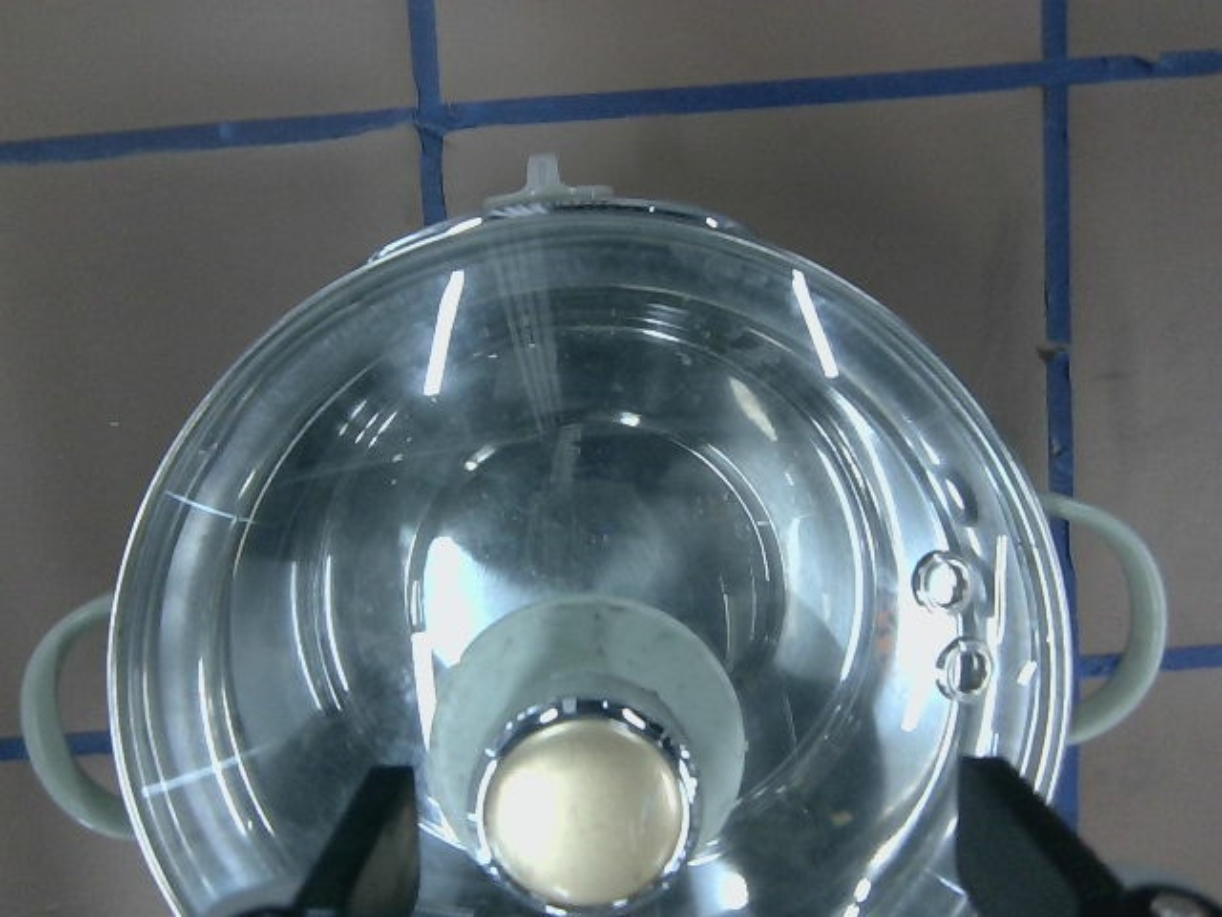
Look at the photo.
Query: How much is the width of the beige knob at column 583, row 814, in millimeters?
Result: 37 mm.
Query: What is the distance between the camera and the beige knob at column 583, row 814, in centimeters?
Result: 16.5 cm.
